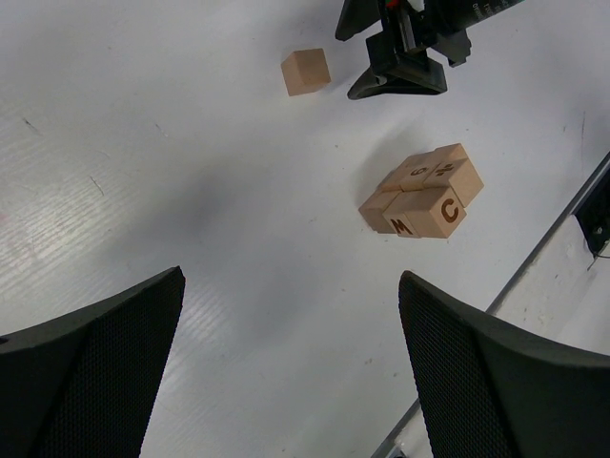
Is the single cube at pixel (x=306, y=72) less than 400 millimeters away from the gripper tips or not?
yes
